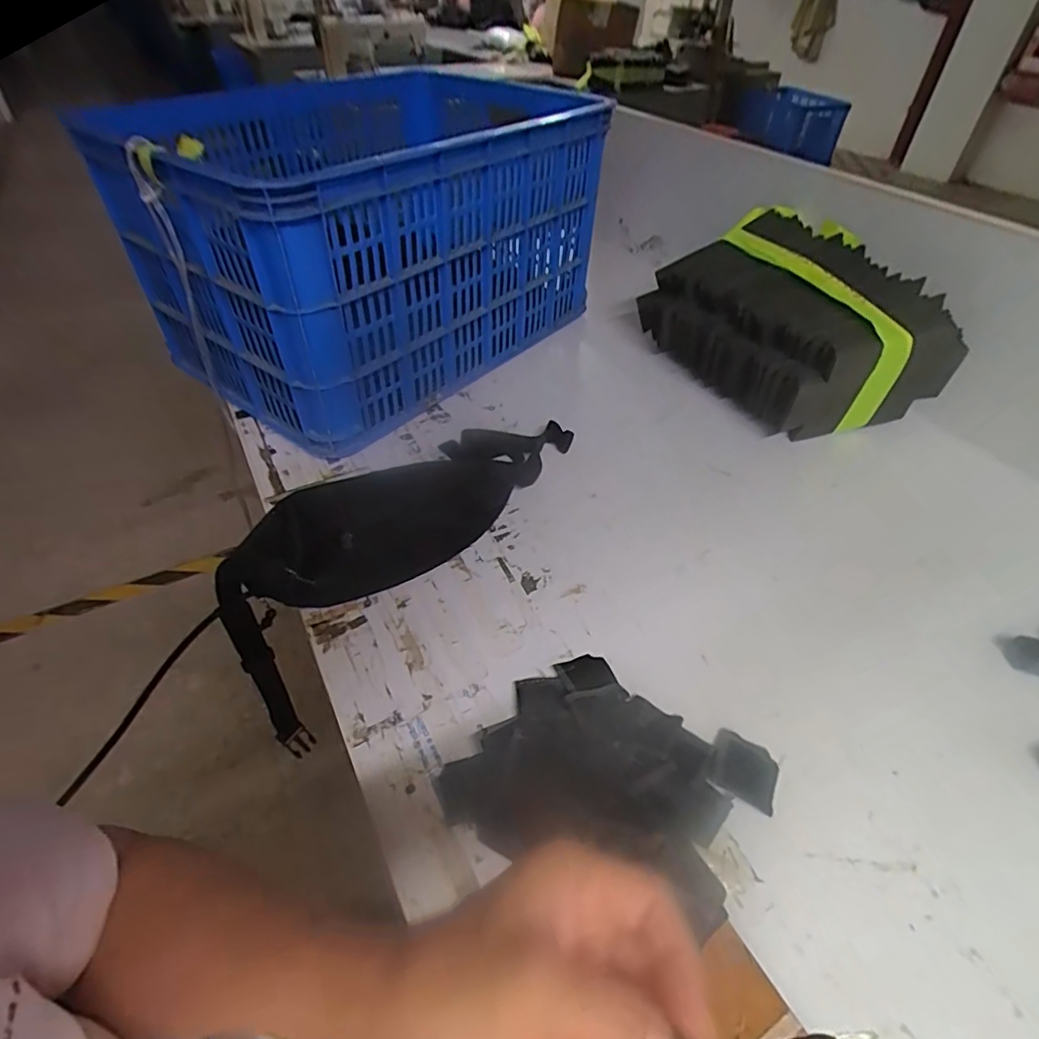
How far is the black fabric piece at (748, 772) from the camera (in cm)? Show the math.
Edge pixels: (720, 729), (771, 815)
True span ≈ 7.9 cm
Span in pixels = √((771 - 720)² + (815 - 729)²) = 100 px
Focal length ≈ 560 px
Distance = focal length · true span / span in pixels = 560 · 7.9 / 100 = 44.2 cm
